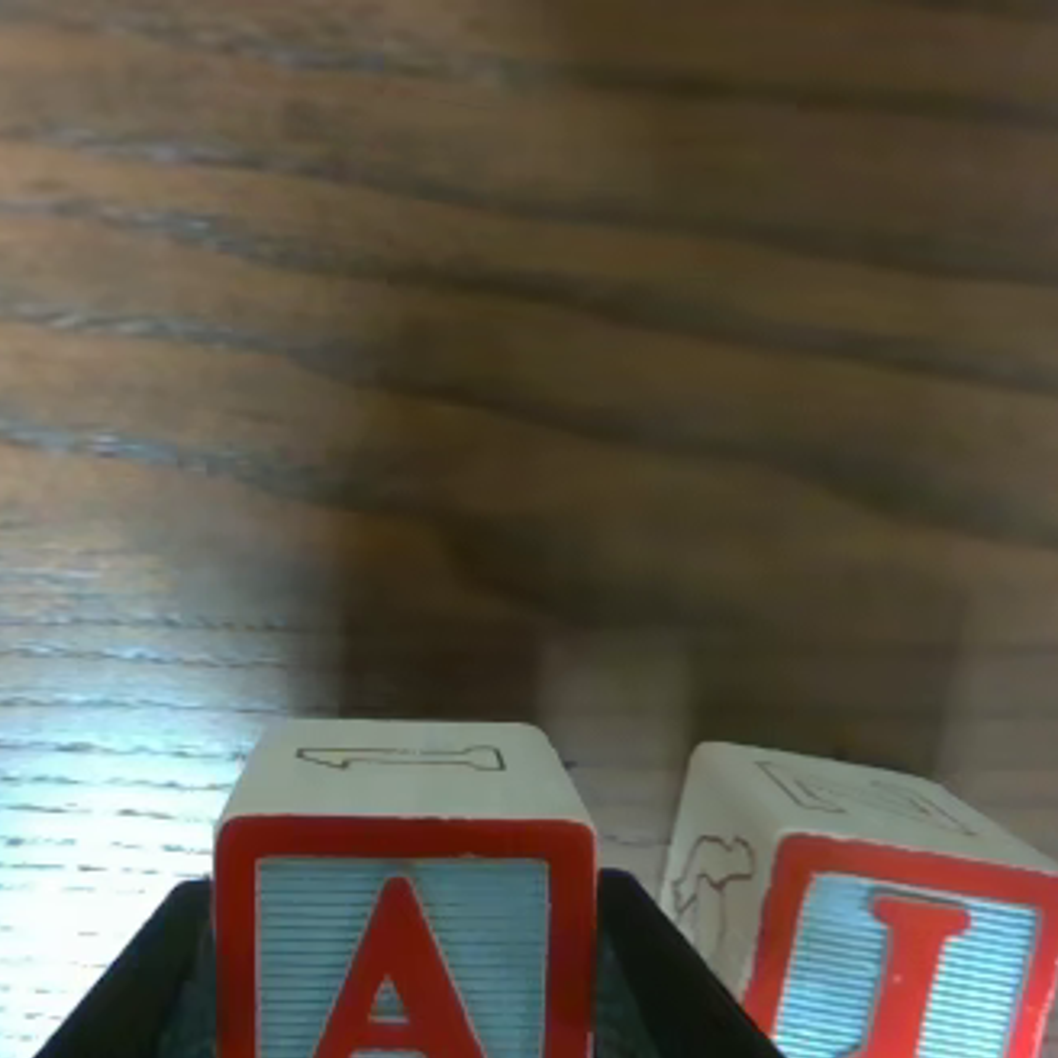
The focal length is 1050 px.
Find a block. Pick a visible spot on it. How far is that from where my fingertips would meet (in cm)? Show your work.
Where the fingertips would meet: at (385, 959), depth: about 9.5 cm
Block: at (408, 837), depth: about 7.8 cm
Forward = object depth - fingertip depth = 7.8 - 9.5 = -1.7 cm
Right of the fingertips: about 0.2 cm
Down from the fingertips: about -1.5 cm
Straight-line distance = sqrt(forward^2 + right^2 + down^2) = sqrt((-1.7)^2 + 0.2^2 + (-1.5)^2) = 2.3 cm
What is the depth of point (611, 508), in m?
0.126
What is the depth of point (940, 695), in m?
0.127
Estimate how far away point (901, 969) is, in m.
0.100
